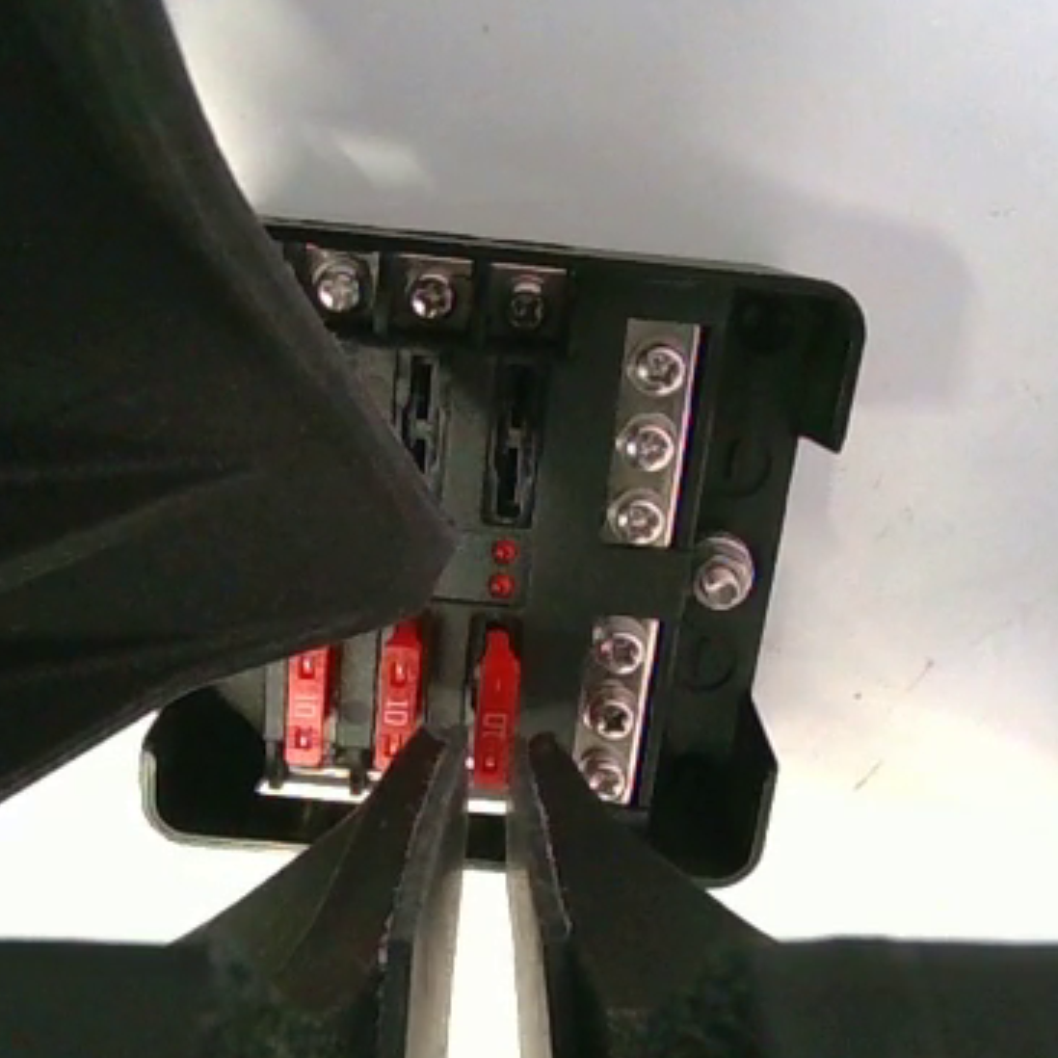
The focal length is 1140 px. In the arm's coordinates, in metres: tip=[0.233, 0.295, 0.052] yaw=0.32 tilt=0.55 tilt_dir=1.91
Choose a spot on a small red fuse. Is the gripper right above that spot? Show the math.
Small red fuse: at (501, 674)
Where the gripper would land: (468, 710)
Offset right in the image ≈ 0.005 m
Offset up in the image ≈ 0.006 m
Image right, in the arm's axes = (cos(yaw), sin(yaw)) = (cos(0.32), sin(0.32)) = (0.949, 0.315)
Image up, in the arm's axes = (-sin(yaw), cos(yaw)) = (-0.315, 0.949)
Move = offset right × image right + offset up × image up = 0.005 × (0.949, 0.315) + 0.006 × (-0.315, 0.949) = (0.003, 0.007) m
Goal = tip + move = (0.233, 0.295) + (0.003, 0.007) = (0.236, 0.302) m
Length of the move = √(0.003² + 0.007²) = 0.008 m
Lined up (within 0.02 m)? 0.008 < 0.02, so yes
